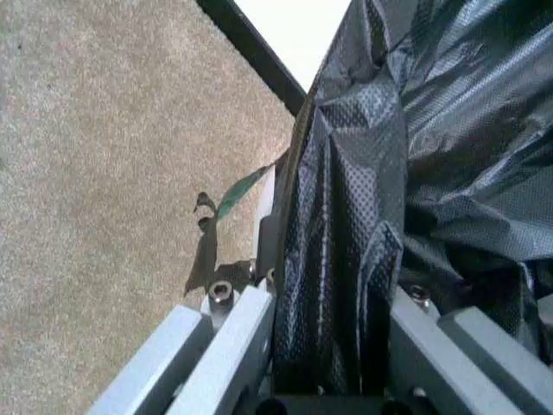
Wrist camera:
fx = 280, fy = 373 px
camera distance: the bag at (346, 260) less than the surface at (112, 301)? If something is missing from the image, reply "not visible".
yes
Please tell me whether the surface at (248, 135) or the surface at (287, 360) is farther from the camera.
The surface at (248, 135) lies farther out.
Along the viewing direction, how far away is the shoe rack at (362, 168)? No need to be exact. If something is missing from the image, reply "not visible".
not visible
